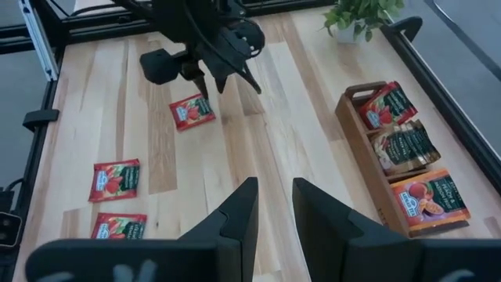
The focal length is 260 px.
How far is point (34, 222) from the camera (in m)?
0.379
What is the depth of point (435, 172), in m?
0.337
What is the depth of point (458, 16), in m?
2.010
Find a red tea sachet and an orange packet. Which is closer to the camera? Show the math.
Red tea sachet: at (115, 180), depth ≈ 40.8 cm
Orange packet: at (428, 198), depth ≈ 33.1 cm
Depths: 33.1 < 40.8
Closer: orange packet
